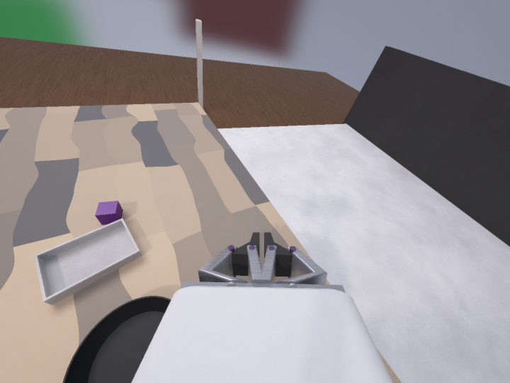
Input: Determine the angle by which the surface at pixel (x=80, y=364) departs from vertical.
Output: approx. 31 deg
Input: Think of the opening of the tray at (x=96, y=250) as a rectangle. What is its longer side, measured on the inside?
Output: approx. 2.4 in
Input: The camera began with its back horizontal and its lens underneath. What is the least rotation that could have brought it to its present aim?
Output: approx. 45 deg
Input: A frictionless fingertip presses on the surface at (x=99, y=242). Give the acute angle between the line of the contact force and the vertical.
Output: approx. 0 deg
